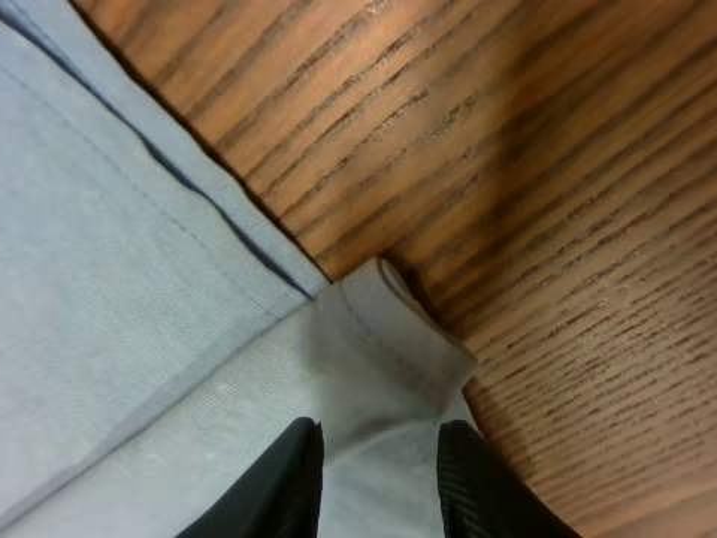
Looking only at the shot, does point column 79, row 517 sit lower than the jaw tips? yes
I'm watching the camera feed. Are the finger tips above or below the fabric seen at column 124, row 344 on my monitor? below
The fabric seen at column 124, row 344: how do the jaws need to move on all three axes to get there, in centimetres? 6.6 to the left / 0.0 up / 3.4 forward
